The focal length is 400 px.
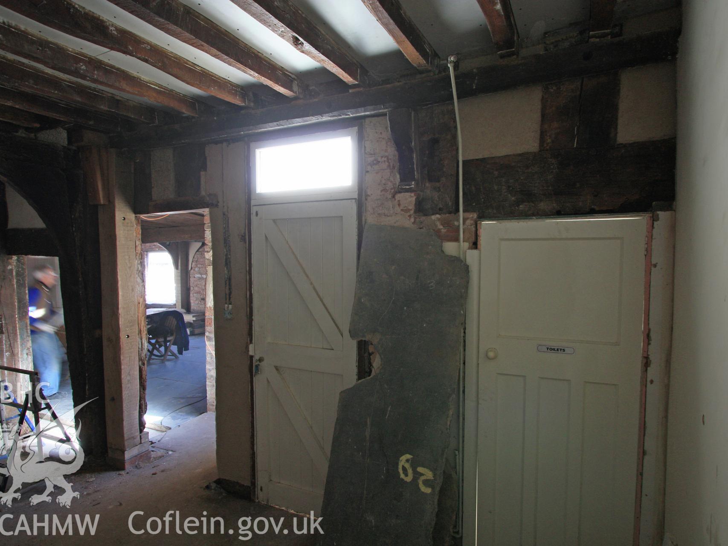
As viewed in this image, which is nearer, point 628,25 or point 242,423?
point 628,25

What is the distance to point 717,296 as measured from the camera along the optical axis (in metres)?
1.18

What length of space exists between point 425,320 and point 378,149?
1083 mm

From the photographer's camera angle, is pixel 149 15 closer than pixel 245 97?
Yes

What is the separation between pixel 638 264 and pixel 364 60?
1.79 m

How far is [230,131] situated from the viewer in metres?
2.81

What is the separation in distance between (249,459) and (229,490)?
1.14ft

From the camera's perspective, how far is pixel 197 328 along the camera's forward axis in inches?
420

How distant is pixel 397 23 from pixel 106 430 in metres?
3.94

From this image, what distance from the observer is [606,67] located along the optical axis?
182 cm

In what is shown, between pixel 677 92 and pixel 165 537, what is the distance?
3.82 metres

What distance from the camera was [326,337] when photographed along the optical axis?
2.71 meters

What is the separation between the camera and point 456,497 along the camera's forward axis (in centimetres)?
218

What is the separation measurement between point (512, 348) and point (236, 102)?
7.32 feet

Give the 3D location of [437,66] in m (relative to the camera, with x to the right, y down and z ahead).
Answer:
(0.41, -1.13, 2.17)

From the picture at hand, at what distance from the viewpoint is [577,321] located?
1.96 m

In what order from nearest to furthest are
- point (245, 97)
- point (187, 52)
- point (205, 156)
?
point (187, 52) < point (245, 97) < point (205, 156)

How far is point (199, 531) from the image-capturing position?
2725mm

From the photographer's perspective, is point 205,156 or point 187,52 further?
point 205,156

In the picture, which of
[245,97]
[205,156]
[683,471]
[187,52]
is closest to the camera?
[683,471]

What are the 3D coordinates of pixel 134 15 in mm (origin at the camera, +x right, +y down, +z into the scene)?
(-971, -1094, 1743)

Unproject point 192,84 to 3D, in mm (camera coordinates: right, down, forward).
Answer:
(-958, -1056, 2284)

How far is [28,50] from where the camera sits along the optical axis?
1970 mm
